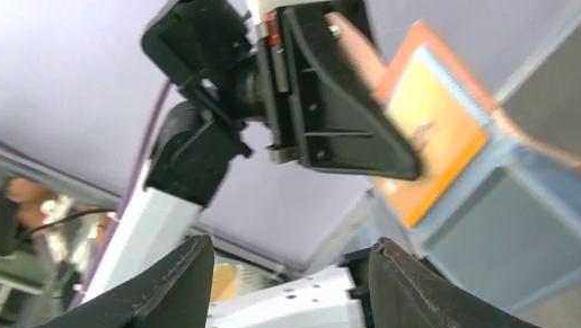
> How much distance lies between point (239, 221) and the holder seen at (536, 214), point to point? (Unit: mm)
668
> How far into the scene is the holder seen at (536, 214), counting from the camera? (Unit: mm)
215
> Point (239, 221) — depth? (Unit: mm)
849
> Tell me the distance from the viewpoint to point (75, 178). (Unit: mm)
766
> Of point (574, 216) and point (315, 147), is the latter farther from the camera?
yes
> I want to know how far point (417, 327) is from the camera. (Unit: mm)
88
> Given point (536, 275) and point (63, 320), return the one farther from the camera.
point (536, 275)
